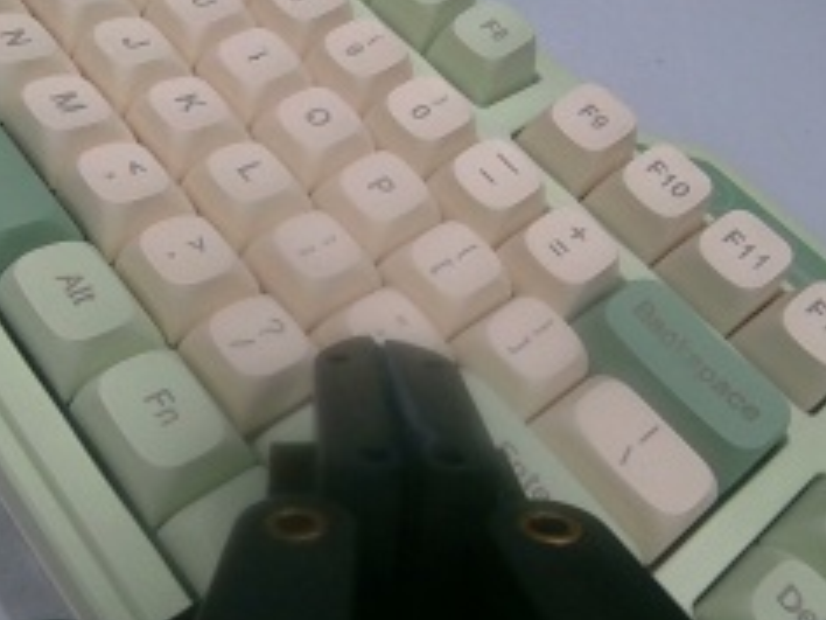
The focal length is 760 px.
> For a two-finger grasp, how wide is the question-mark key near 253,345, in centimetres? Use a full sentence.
The span of the question-mark key near 253,345 from edge to edge is 1.6 centimetres.
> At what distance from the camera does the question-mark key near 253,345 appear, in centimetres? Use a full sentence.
The distance between the lens and the question-mark key near 253,345 is 11.3 centimetres.
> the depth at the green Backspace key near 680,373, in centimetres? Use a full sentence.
The green Backspace key near 680,373 lies at roughly 12.2 centimetres from the camera.
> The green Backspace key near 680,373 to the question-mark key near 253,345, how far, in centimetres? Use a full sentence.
Between the green Backspace key near 680,373 and the question-mark key near 253,345, the distance is 6.9 centimetres.
